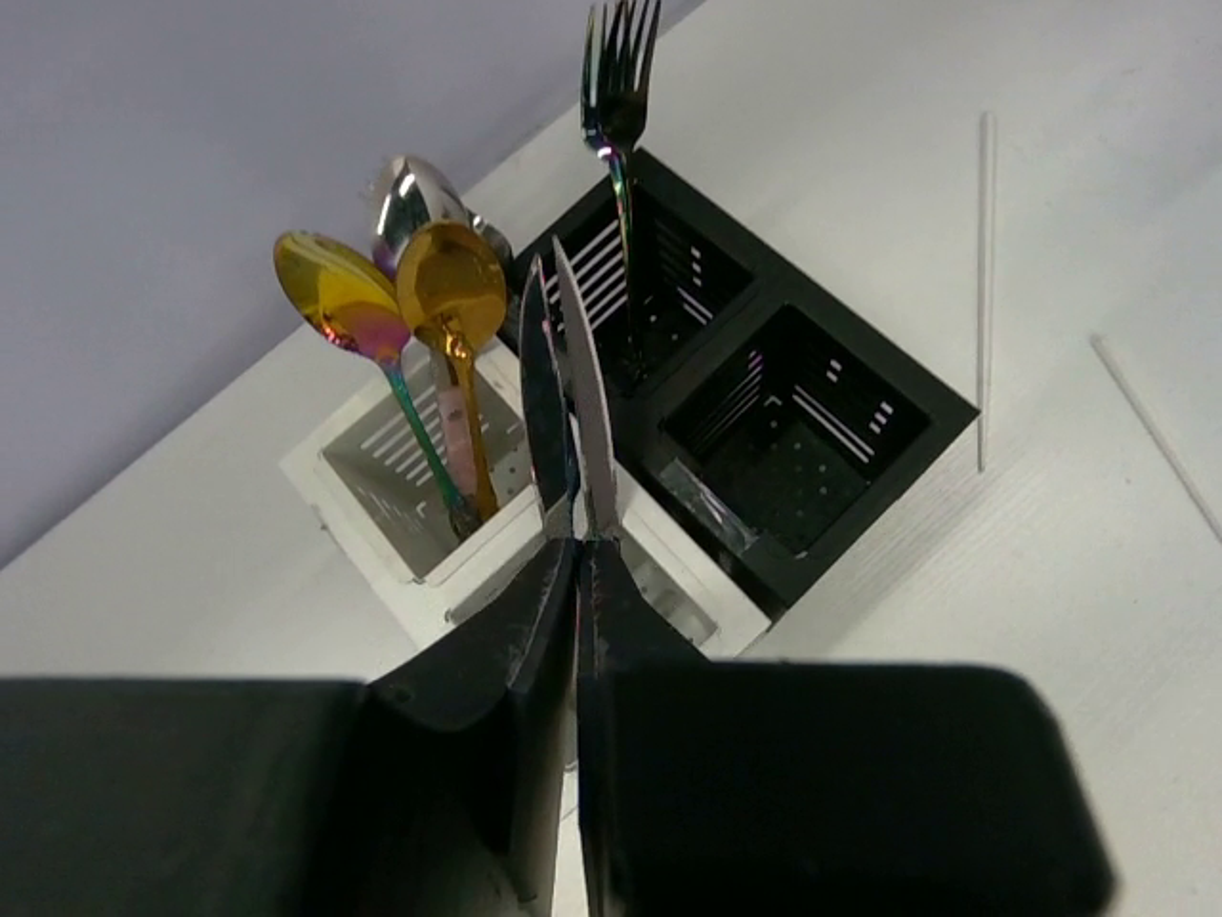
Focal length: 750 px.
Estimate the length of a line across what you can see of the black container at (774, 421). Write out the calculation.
Real size ≈ 18.4 cm
Opposite edges: (567, 212), (876, 516)
Size in pixels = √((876 − 567)² + (516 − 212)²) = 433 px
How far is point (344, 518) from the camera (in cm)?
30.6
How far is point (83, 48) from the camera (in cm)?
31.3
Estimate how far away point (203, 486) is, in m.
0.47
